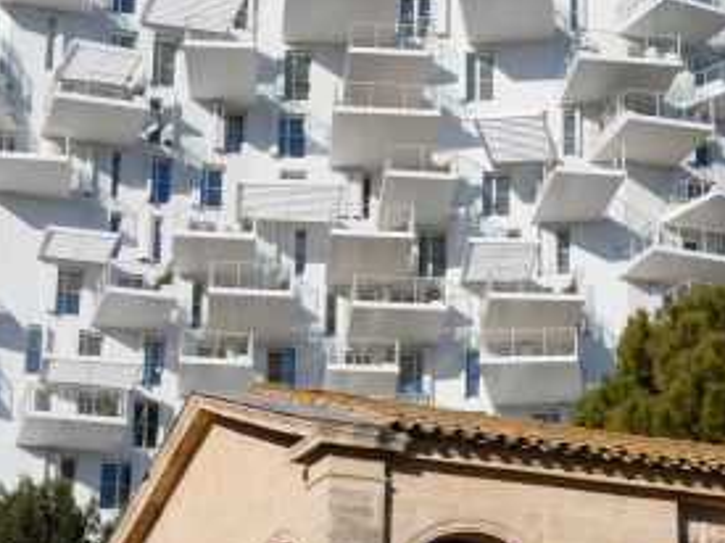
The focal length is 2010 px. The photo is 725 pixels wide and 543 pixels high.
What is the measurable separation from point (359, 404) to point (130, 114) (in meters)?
50.7

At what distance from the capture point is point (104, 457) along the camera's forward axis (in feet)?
227

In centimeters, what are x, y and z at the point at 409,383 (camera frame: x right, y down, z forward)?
(172, 406, 7281)

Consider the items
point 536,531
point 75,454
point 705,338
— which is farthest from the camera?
point 75,454

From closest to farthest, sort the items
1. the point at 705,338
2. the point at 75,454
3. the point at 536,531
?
the point at 536,531 < the point at 705,338 < the point at 75,454

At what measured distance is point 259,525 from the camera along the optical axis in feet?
71.3

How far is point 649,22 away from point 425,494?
59.5 meters

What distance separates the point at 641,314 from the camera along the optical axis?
33821 millimetres

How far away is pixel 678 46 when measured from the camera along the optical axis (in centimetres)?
7861

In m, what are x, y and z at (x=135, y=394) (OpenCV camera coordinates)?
(-7.84, 4.25, 69.97)

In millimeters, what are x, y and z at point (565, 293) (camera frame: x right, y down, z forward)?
(7390, 813, 73134)

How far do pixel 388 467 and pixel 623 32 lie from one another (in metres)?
60.1

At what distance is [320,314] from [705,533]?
5219 cm

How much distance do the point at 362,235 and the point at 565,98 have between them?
10.7m

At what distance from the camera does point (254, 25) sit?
7801cm

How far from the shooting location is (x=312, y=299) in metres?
73.7

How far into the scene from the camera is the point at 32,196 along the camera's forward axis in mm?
72578

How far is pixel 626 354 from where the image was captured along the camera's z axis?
33456 millimetres

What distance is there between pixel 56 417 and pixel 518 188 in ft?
66.9

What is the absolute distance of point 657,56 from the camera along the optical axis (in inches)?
3031

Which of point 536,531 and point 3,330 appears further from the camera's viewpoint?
point 3,330

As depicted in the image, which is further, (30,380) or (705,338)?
(30,380)

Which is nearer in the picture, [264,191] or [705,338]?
[705,338]
